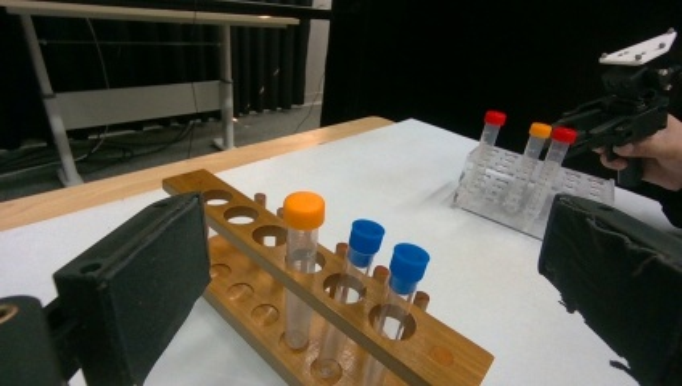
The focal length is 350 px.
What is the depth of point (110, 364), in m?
0.058
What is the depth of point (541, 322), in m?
0.296
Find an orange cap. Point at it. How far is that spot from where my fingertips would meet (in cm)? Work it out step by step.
Where the fingertips would meet: at (370, 216), depth ≈ 11.4 cm
Orange cap: at (304, 203), depth ≈ 17.6 cm
Ahead = object depth - fingertip depth = 17.6 - 11.4 = 6.2 cm
Right of the fingertips ≈ -2.8 cm
Down from the fingertips ≈ -0.3 cm
Distance = √(ahead² + right² + down²) = √(6.2² + (-2.8)² + (-0.3)²) = 6.8 cm
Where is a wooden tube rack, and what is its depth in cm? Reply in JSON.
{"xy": [435, 357], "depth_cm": 15.3}
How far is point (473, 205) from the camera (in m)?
0.438
